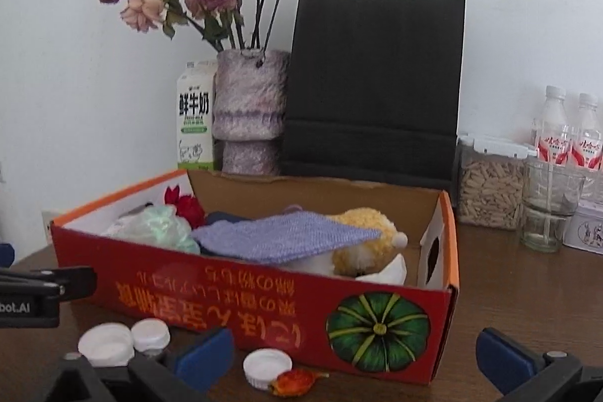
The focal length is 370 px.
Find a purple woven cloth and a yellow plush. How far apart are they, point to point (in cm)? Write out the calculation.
Purple woven cloth: at (284, 238), depth ≈ 23.3 cm
Yellow plush: at (370, 256), depth ≈ 29.7 cm
Gap in the image plane ≈ 5.8 cm
Depth gap = 29.7 - 23.3 = 6.4 cm
Total distance = √(gap in the image plane² + depth gap²) = √(5.8² + 6.4²) = 8.6 cm
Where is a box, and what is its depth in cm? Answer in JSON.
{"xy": [270, 308], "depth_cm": 21.4}
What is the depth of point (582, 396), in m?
0.076
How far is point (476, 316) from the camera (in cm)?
29.7
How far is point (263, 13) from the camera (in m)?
0.534
